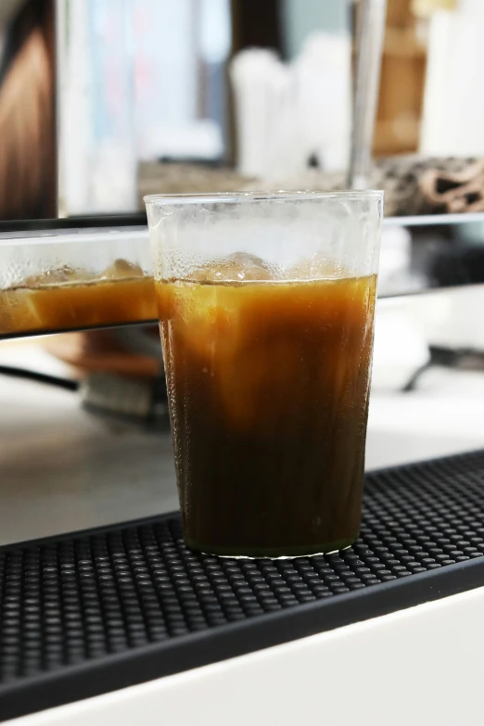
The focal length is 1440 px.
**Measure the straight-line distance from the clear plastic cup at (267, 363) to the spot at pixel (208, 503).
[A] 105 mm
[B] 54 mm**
B

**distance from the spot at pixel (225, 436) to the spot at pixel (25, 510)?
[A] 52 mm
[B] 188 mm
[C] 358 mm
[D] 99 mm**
D

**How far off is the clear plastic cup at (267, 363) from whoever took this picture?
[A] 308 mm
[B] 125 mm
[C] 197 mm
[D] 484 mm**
D

